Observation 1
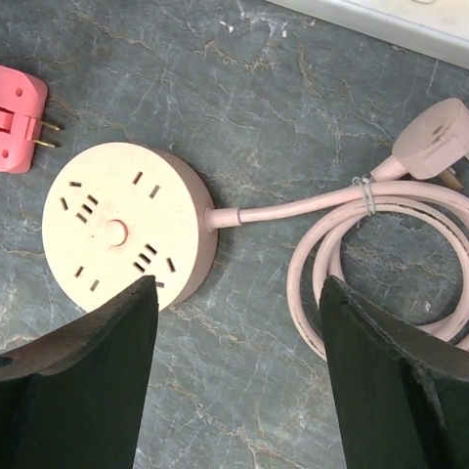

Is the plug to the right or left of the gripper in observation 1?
left
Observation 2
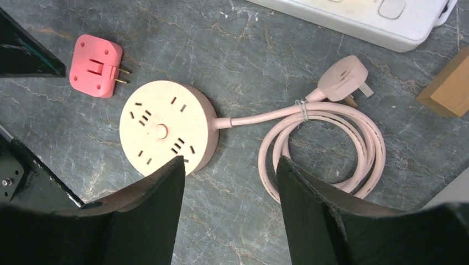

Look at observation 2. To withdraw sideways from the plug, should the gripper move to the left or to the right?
right
